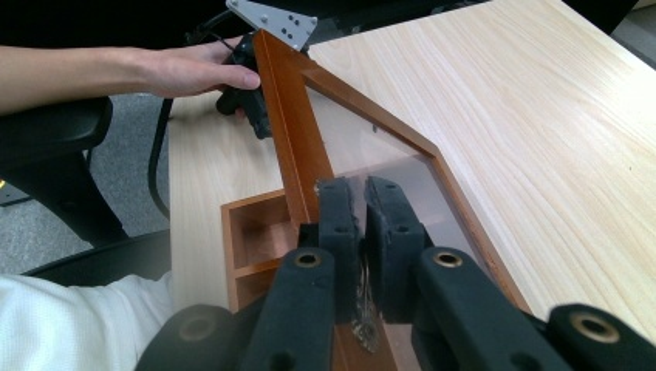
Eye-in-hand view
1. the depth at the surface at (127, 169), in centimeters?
About 123.2 cm.
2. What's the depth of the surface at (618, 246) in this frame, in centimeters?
About 30.2 cm.
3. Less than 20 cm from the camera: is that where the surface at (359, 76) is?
No.
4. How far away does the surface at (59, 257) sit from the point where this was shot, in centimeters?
About 104.6 cm.
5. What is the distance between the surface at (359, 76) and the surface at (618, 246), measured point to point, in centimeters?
About 33.5 cm.
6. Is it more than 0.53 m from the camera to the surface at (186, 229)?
No.
